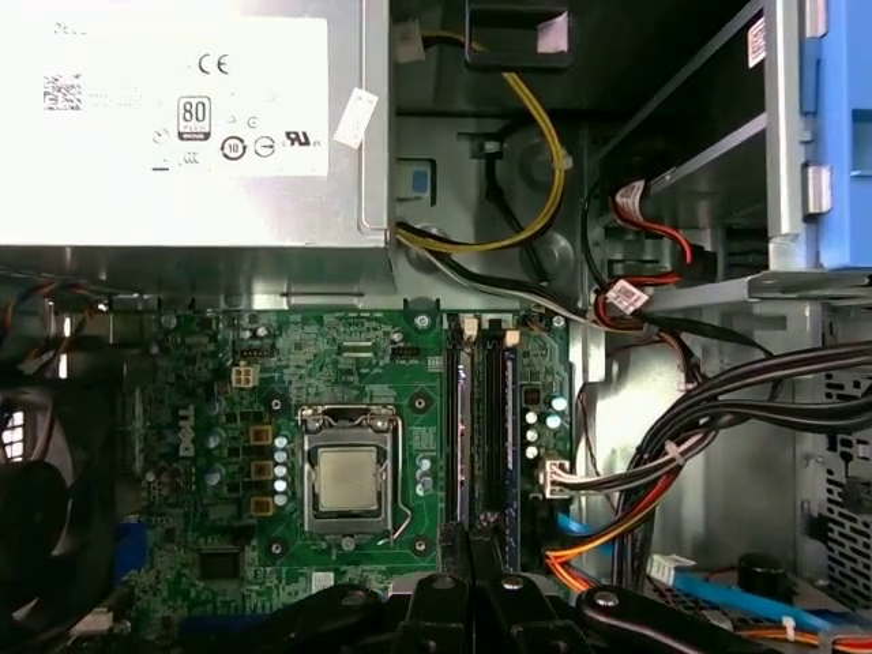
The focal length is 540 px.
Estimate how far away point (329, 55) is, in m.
0.144
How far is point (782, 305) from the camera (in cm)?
25.7
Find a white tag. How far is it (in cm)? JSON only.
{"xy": [361, 102], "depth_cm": 14.5}
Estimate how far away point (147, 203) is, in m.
0.142
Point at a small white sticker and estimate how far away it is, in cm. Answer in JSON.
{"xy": [758, 30], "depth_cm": 16.0}
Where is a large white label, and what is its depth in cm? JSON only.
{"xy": [165, 94], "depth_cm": 14.2}
